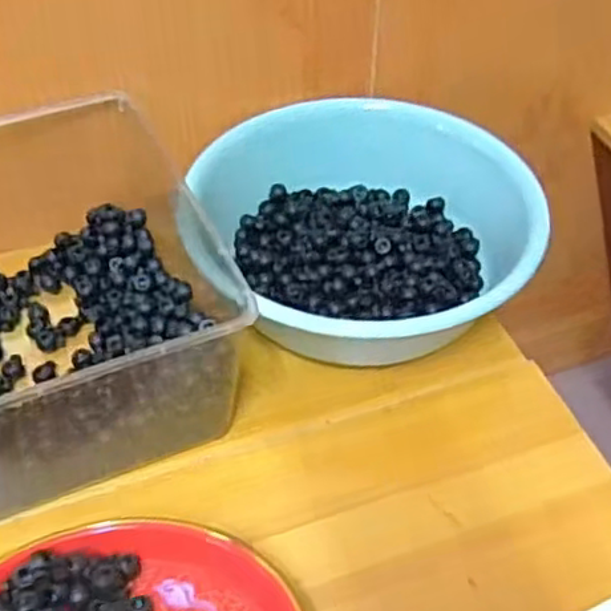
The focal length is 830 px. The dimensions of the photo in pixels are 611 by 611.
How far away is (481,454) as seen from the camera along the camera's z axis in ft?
2.058

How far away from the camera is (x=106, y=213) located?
2.423ft

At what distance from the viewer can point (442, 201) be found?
30.26 inches

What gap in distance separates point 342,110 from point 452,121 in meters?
0.096

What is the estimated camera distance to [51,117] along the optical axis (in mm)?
713

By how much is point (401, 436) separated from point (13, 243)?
1.238 ft

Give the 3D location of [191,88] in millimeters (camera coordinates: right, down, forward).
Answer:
(-99, -186, 743)

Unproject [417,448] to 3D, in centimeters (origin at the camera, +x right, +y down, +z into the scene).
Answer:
(8.7, 11.3, 63.6)

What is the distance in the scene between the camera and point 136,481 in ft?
2.066

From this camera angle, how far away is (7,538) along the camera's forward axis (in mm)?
597

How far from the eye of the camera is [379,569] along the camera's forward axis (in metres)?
0.569

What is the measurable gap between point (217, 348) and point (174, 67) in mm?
275

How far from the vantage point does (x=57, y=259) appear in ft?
2.445

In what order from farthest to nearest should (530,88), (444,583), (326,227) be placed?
(530,88) > (326,227) > (444,583)

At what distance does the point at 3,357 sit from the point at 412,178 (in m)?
0.396

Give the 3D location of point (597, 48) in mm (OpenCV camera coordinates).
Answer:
(297, -258, 867)

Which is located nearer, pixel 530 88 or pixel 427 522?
pixel 427 522

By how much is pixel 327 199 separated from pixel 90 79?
23.1 cm

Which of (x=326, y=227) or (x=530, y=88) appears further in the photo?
(x=530, y=88)

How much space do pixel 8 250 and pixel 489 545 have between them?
1.560ft

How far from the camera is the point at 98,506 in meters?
0.618

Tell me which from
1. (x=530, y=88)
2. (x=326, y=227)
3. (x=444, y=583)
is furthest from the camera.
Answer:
(x=530, y=88)
